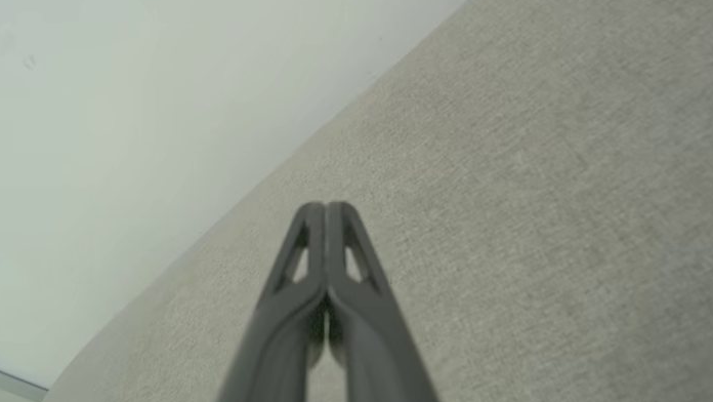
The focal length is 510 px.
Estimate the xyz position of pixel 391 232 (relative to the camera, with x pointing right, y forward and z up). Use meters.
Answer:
(0.019, 0.275, -0.017)

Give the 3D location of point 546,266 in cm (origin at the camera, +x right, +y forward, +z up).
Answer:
(7.2, 19.6, -2.5)

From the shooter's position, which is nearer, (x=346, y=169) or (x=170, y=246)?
(x=346, y=169)

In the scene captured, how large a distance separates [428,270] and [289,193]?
197 millimetres

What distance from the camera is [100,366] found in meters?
0.518

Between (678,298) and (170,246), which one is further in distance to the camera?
(170,246)

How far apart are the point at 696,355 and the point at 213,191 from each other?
0.622 m

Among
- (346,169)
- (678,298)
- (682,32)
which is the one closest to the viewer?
(678,298)

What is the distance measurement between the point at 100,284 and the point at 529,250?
0.777 m

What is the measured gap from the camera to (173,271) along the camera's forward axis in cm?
53.3

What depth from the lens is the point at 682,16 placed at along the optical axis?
0.710ft

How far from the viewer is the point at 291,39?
569 millimetres

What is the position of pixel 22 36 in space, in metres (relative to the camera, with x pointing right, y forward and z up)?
(-0.387, 0.545, 0.191)

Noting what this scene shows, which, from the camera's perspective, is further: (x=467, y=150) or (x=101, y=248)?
(x=101, y=248)

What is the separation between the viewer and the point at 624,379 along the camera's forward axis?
0.157 m

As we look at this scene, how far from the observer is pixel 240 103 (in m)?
0.613

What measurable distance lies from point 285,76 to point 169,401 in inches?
15.13

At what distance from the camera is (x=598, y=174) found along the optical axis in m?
0.202

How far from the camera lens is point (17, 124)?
0.613 m

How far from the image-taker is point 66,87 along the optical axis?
58.5 centimetres

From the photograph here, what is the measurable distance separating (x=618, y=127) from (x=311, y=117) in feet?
1.501

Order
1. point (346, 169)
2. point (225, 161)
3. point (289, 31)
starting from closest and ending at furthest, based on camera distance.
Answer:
1. point (346, 169)
2. point (289, 31)
3. point (225, 161)

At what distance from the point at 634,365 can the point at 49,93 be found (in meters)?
0.660
